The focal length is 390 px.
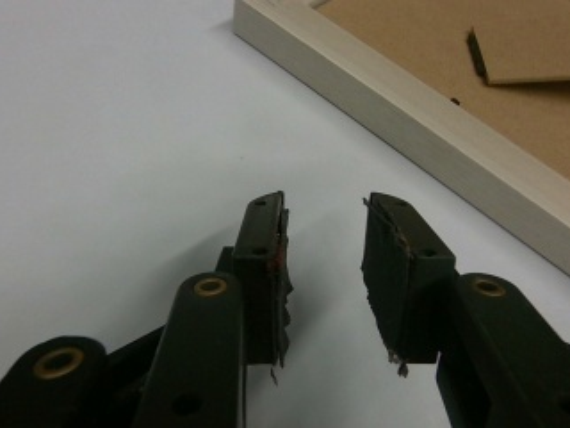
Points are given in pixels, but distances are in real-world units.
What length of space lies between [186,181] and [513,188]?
12.0 cm

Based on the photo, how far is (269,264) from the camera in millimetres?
73

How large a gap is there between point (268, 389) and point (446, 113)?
122 mm

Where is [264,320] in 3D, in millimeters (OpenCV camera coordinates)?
(-4, 21, 75)

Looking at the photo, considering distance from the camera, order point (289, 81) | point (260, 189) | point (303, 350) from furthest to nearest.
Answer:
point (289, 81), point (260, 189), point (303, 350)

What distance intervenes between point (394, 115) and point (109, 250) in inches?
4.58

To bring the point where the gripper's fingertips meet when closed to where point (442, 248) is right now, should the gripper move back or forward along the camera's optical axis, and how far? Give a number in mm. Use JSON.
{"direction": "back", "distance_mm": 38}

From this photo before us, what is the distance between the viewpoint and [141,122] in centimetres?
15.0

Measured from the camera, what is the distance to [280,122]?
0.162 m

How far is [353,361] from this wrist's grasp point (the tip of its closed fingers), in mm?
39

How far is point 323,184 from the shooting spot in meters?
0.149

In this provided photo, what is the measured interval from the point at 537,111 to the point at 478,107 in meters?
0.032

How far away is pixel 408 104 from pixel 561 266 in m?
0.086

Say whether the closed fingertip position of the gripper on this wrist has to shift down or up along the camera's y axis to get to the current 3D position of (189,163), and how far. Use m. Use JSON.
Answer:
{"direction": "up", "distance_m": 0.026}

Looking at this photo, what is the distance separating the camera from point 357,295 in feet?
0.423

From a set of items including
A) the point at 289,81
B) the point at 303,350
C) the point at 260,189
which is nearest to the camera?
the point at 303,350

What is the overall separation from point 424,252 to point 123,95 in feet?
0.438

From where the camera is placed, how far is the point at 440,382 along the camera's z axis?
2.90 inches

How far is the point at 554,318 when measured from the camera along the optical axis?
13.7 cm

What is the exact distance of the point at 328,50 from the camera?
0.529ft

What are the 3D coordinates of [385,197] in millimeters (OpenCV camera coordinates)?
(26, -4, 98)

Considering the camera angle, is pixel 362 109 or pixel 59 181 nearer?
pixel 59 181

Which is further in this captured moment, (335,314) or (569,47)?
(569,47)

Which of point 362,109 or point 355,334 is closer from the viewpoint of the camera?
point 355,334

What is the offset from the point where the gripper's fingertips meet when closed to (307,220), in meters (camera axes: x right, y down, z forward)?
(-0.003, -0.005, 0.027)

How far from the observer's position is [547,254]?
0.147 meters

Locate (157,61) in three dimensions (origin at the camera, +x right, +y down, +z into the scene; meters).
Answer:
(-0.055, -0.066, 0.167)
